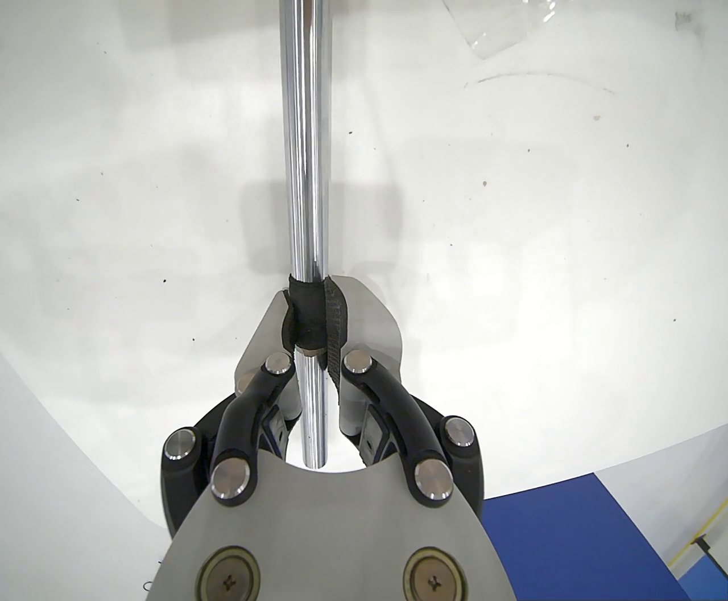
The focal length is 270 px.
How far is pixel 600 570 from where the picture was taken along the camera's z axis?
32.9cm

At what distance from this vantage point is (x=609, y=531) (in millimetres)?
364

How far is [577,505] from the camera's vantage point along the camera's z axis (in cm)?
40.8

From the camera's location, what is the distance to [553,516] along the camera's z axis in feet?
1.336

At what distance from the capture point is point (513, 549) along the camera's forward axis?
38.6 cm

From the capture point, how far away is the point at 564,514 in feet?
1.327
